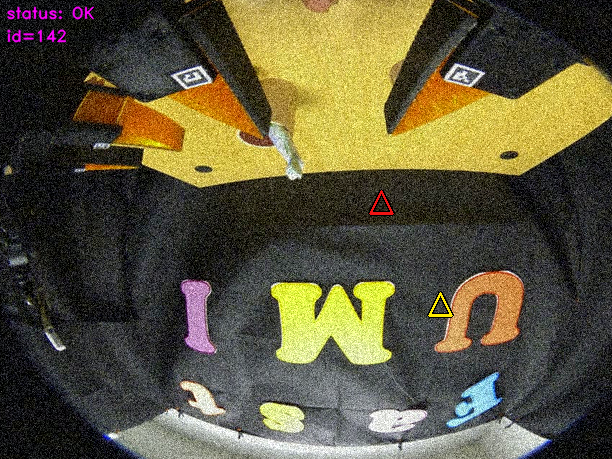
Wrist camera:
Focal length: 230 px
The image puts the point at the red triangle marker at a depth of 58.0 centimetres.
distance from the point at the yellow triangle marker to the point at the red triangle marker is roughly 36.4 centimetres
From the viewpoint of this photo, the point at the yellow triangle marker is 52.0 centimetres away.
